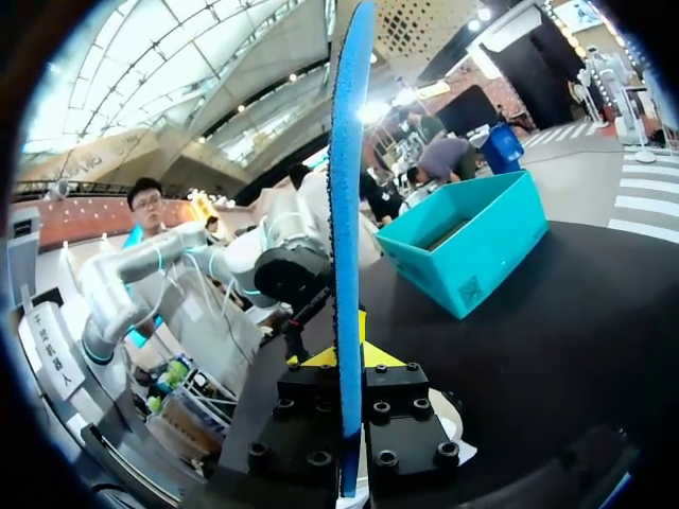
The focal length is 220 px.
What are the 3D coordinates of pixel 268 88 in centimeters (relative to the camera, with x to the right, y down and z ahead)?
(-222.2, -448.0, 420.3)

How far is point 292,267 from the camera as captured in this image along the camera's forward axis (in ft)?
0.91

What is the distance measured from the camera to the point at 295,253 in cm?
29.5

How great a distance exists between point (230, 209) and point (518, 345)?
7289 mm

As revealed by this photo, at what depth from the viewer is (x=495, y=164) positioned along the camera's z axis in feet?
7.71

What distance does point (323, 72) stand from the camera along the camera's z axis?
461.4cm

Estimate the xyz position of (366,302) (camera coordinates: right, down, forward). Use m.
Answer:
(0.035, 0.123, 0.648)

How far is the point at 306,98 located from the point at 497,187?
264.87 inches

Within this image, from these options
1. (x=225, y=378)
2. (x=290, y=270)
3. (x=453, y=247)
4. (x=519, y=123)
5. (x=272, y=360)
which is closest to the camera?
(x=290, y=270)

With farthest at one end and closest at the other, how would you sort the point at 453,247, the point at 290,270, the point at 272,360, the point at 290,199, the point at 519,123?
the point at 519,123 → the point at 272,360 → the point at 290,199 → the point at 453,247 → the point at 290,270

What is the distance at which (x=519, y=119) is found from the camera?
3954 millimetres

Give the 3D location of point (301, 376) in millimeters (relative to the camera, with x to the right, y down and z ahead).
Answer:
(-20, 44, 75)

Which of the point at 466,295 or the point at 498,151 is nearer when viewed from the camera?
the point at 466,295

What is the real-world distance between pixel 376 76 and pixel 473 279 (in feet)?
22.67

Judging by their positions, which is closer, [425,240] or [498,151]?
[425,240]

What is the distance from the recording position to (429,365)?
1.024ft

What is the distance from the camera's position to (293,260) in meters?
0.28

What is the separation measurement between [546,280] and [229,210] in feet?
23.74

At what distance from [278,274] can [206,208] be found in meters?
5.53

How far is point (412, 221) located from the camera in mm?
671

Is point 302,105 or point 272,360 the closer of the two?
point 272,360

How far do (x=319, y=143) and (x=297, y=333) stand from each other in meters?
6.99

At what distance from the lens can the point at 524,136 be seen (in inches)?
159.04
